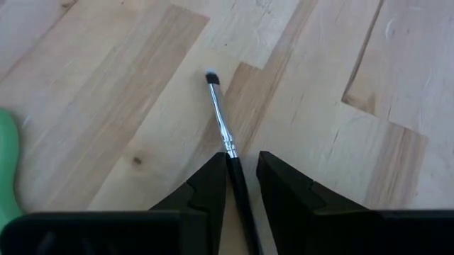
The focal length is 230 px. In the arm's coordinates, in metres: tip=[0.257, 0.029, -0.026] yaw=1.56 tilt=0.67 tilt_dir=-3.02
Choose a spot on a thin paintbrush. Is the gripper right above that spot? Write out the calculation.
Thin paintbrush: pixel (220, 120)
Spot straight below the gripper: (247, 166)
Error right in the picture ≈ -0.012 m
Error up in the picture ≈ 0.023 m
Picture right, in the arm's axes = (cos(yaw), sin(yaw)) = (cos(1.56), sin(1.56)) = (0.011, 1.000)
Picture up, in the arm's axes = (-sin(yaw), cos(yaw)) = (-1.000, 0.011)
Move = error right · picture right + error up · picture up = -0.012 · (0.011, 1.000) + 0.023 · (-1.000, 0.011) = (-0.023, -0.012) m
Target = tip + move = (0.257, 0.029) + (-0.023, -0.012) = (0.234, 0.017) m
Length of the move = √((-0.023)² + (-0.012)²) = 0.026 m
Lined up (within 0.02 m)? 0.026 ≥ 0.02, so no
